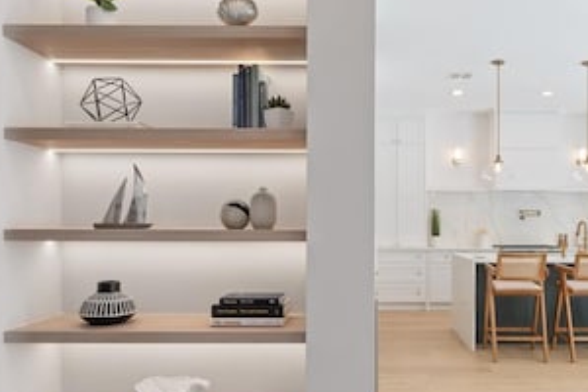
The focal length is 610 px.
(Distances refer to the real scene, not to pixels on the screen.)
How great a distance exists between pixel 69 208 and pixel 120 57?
2.00ft

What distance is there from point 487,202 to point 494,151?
0.76 m

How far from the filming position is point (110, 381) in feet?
7.76

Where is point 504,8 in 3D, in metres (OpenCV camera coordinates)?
(1.59, -1.41, 4.43)

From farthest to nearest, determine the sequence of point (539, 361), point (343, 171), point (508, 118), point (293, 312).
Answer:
1. point (508, 118)
2. point (539, 361)
3. point (293, 312)
4. point (343, 171)

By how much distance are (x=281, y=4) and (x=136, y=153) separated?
0.79m

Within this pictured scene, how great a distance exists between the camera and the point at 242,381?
231 cm

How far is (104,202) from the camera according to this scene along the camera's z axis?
2393mm

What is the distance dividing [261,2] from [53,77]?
0.83 metres

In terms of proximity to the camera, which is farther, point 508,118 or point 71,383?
point 508,118

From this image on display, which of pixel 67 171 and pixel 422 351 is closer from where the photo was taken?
pixel 67 171

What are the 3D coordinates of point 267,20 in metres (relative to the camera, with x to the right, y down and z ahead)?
(-0.09, -0.67, 2.32)

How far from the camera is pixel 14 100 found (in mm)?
2114

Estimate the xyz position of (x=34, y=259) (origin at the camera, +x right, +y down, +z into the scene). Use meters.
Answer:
(-0.89, 0.22, 2.22)

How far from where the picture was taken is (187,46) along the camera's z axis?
6.90 ft

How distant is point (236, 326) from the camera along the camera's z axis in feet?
6.75

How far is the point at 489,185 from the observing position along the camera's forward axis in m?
7.98

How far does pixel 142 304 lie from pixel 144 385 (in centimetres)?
33

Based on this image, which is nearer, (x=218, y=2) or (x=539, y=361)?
(x=218, y=2)

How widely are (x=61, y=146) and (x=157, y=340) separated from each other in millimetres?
786

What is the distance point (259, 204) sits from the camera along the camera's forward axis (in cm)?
210

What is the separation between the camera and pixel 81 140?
6.88 ft

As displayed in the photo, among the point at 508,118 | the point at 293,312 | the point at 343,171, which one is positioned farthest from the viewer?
the point at 508,118
